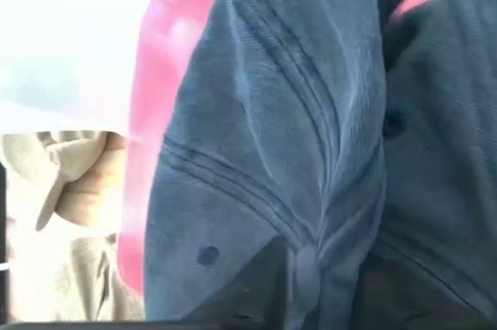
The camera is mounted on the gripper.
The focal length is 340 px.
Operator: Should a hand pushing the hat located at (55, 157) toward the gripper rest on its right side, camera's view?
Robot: no
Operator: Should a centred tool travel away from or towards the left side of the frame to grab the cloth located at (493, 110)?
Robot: away from
